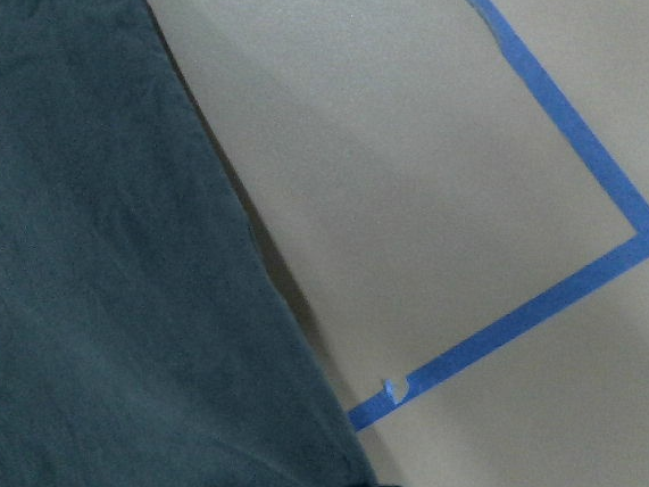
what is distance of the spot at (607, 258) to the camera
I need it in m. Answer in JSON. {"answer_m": 0.215}
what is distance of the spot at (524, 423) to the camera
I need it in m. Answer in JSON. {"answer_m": 0.220}
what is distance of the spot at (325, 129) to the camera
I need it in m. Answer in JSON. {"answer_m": 0.249}
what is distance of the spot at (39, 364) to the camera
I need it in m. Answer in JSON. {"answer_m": 0.273}
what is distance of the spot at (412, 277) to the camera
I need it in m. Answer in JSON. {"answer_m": 0.235}
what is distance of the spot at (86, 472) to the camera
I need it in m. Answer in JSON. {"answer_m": 0.267}
